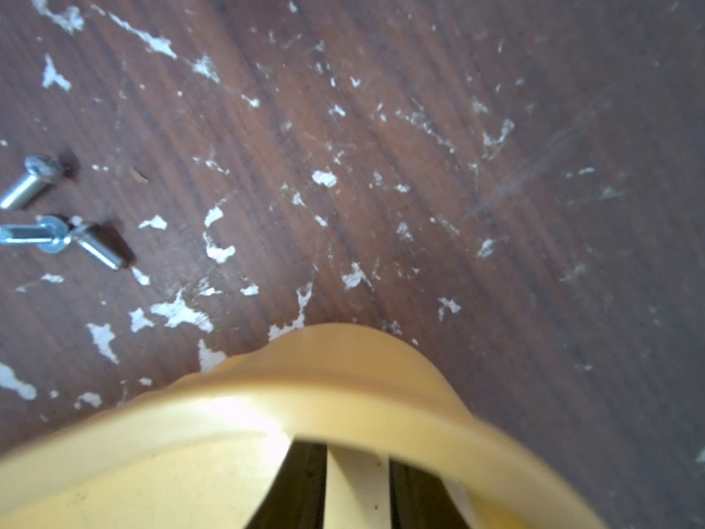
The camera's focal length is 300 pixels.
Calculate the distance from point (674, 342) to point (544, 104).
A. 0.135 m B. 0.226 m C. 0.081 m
C
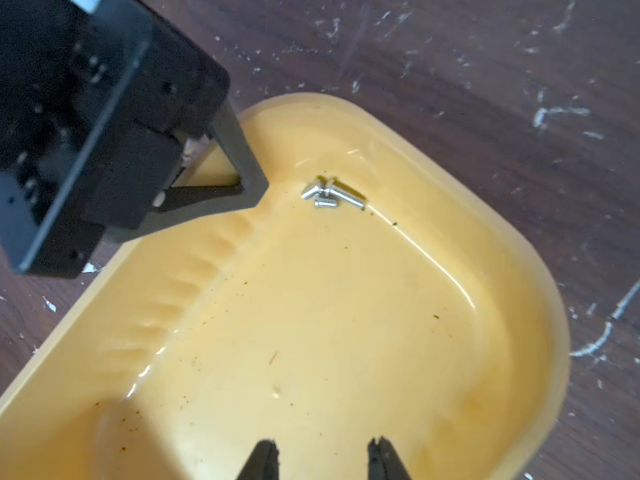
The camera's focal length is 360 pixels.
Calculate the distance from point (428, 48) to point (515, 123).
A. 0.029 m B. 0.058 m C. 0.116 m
B
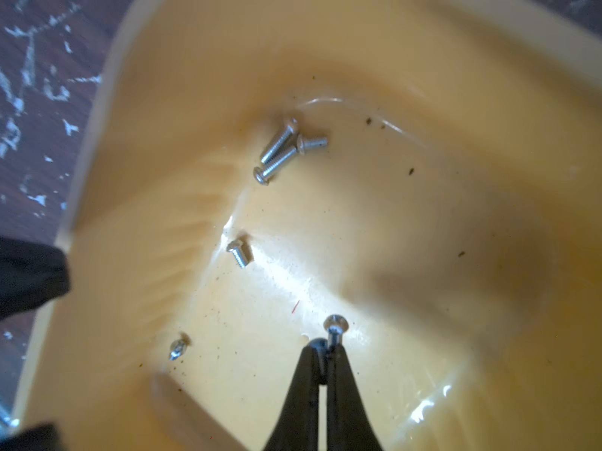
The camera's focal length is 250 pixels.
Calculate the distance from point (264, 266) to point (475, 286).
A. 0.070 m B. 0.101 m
B
